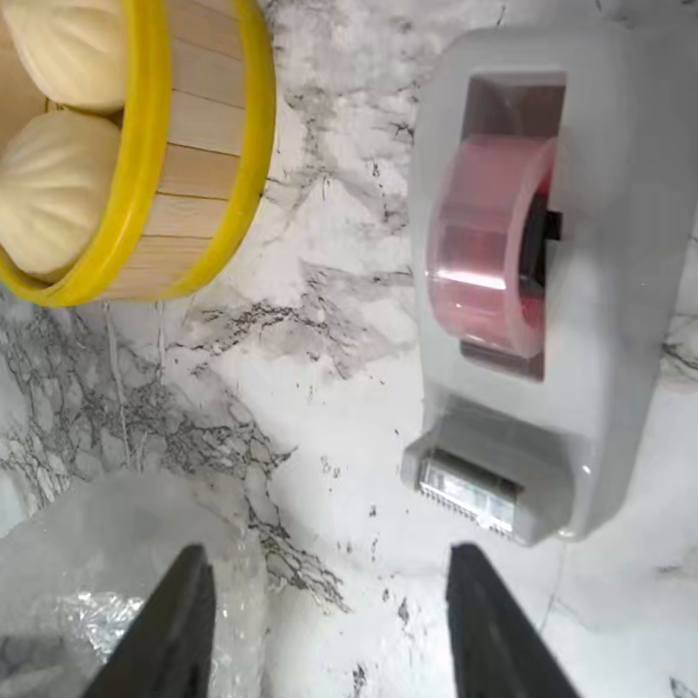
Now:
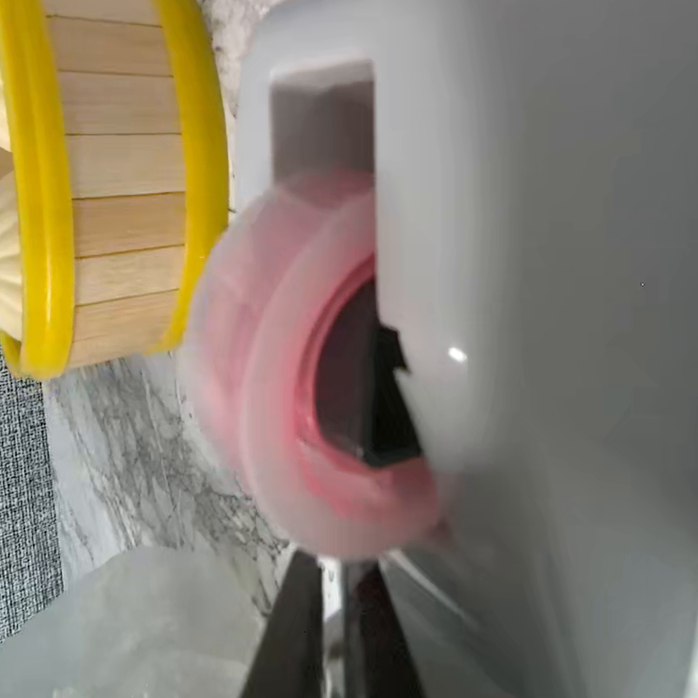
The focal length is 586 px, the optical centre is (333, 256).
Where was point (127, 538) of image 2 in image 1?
[43, 499]
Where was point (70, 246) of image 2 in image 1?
[155, 181]
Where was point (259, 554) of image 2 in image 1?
[249, 473]
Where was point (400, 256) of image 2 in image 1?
[567, 176]
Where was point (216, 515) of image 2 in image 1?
[195, 448]
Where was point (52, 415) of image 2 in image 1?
out of view
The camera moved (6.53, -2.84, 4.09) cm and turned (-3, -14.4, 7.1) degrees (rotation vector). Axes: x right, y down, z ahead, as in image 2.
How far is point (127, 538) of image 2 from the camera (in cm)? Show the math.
Same point in image 1: (43, 499)
Lens distortion: small, but non-square pixels can throw off triangulation
Depth by eye ≈ 38.0 cm
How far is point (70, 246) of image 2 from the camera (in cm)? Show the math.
Same point in image 1: (155, 181)
Lens distortion: small
With the camera's turn undone = (155, 181) rotated by (3, 14.4, -7.1) degrees = (297, 166)
Shift in x = 297 − 70 = 227 px
Pixels from centre = 297 − 333 = -36 px
Depth = (focal length × move right − pixels from centre × move ahead) ÷ shift = (586 × 6.53 − (-36) × 4.09) ÷ 227 = (3826.58 − (-147.24)) ÷ 227 = 3973.82 ÷ 227 = 17.5 cm
